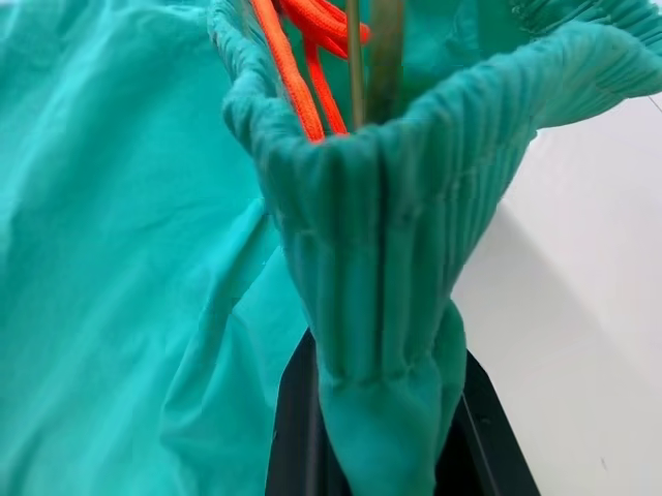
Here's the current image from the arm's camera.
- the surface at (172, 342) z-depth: 5.7 in
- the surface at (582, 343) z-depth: 7.6 in
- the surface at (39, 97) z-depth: 6.9 in
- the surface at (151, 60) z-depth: 6.8 in
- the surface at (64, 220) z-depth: 6.3 in
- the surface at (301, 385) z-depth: 2.6 in
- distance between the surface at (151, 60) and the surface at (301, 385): 6.5 in
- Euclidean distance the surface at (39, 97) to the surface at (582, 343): 10.7 in
